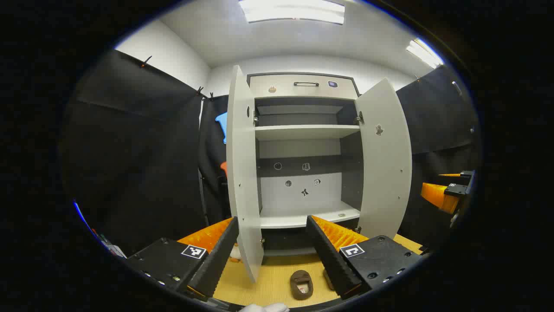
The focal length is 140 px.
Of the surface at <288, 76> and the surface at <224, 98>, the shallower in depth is the surface at <288, 76>.
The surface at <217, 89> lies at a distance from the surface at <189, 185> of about 70.6 inches.
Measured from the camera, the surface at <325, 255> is 3.1 inches away.
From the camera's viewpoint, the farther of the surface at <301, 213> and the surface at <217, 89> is the surface at <217, 89>.
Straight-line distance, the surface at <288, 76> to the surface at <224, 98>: 40.9 inches.
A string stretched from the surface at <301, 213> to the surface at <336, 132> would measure 19.8 inches.
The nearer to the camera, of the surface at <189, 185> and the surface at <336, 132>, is the surface at <336, 132>.
